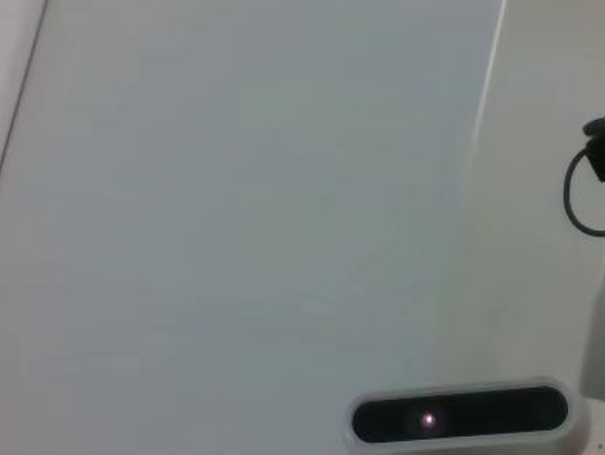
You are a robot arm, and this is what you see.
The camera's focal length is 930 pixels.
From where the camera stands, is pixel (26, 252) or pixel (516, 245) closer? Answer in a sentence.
The nearer to the camera, of pixel (26, 252) and pixel (516, 245), is pixel (26, 252).
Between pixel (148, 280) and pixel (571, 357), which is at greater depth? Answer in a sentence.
Depth comparison of pixel (148, 280) and pixel (571, 357): the farther is pixel (571, 357).
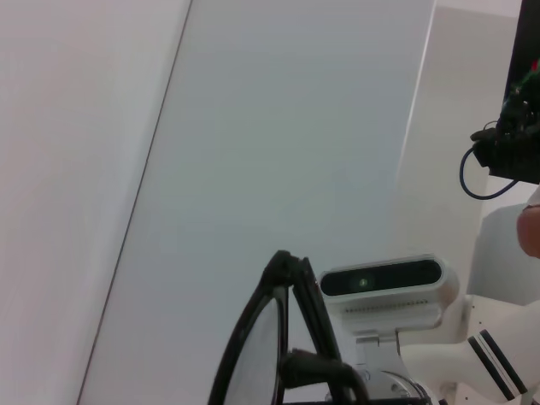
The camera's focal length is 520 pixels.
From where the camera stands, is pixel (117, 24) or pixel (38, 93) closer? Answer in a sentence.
The nearer to the camera, of pixel (117, 24) and pixel (38, 93), is pixel (38, 93).
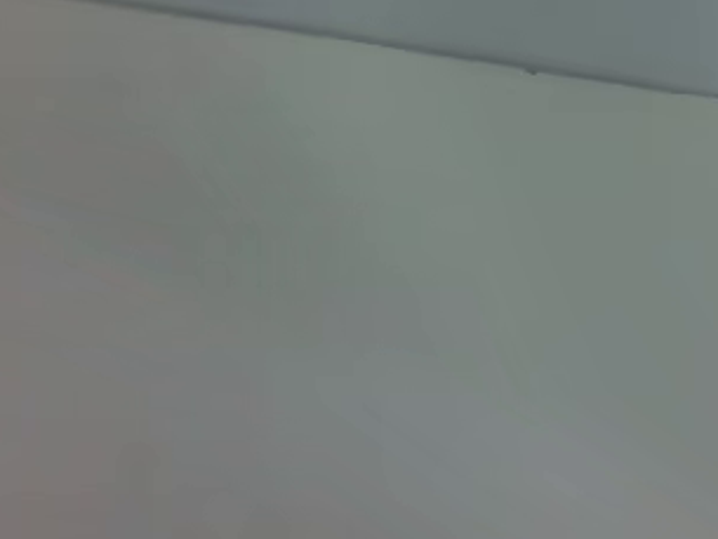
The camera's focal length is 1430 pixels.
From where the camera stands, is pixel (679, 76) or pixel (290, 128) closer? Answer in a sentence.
The nearer to the camera, of pixel (679, 76) and pixel (290, 128), is pixel (290, 128).
